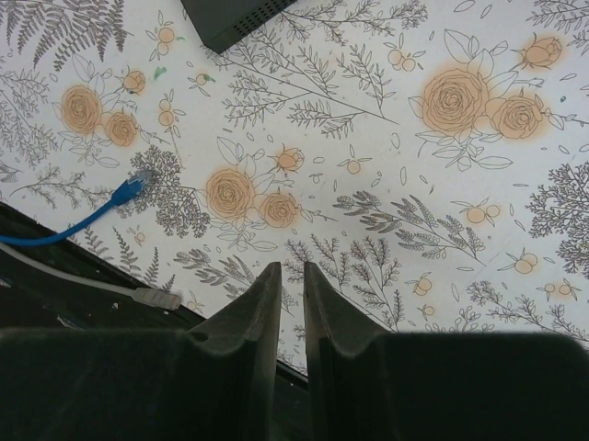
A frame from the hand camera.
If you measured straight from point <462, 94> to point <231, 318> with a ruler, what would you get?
219 mm.
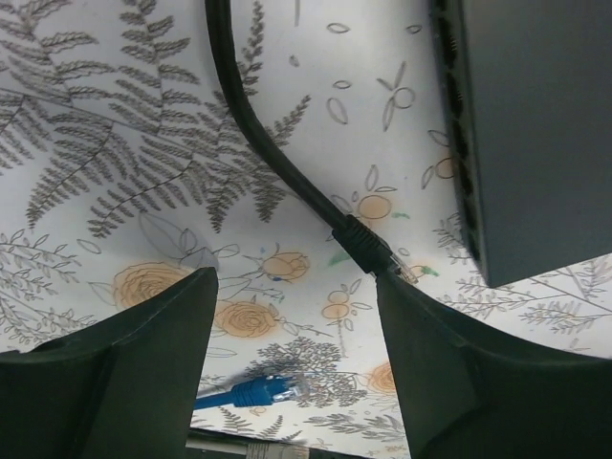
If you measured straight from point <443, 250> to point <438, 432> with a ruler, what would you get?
89 mm.
